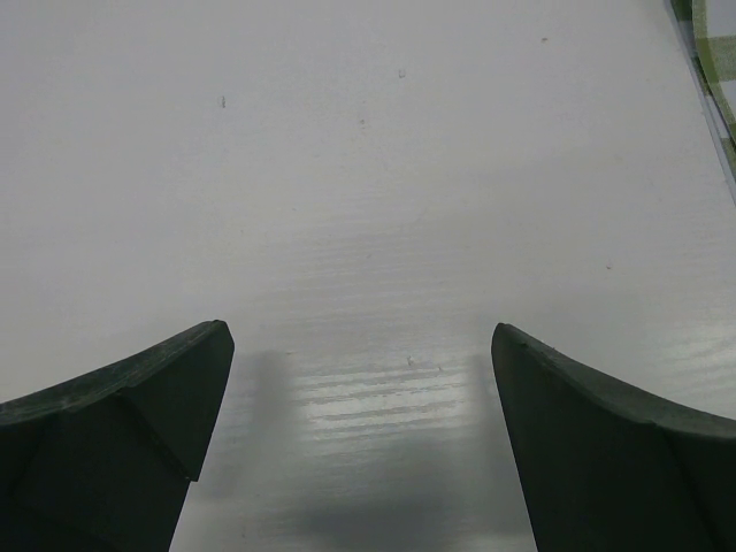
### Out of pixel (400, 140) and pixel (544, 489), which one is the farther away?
Pixel (400, 140).

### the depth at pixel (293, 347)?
0.182 meters.

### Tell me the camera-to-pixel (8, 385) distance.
0.182 meters.

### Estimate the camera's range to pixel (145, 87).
0.232 meters.

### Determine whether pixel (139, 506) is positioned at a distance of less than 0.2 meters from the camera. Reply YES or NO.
YES.

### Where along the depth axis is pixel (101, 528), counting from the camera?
0.083 meters.

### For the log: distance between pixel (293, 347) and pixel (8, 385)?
0.118 meters.

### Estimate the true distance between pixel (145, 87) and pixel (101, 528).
0.220 meters.

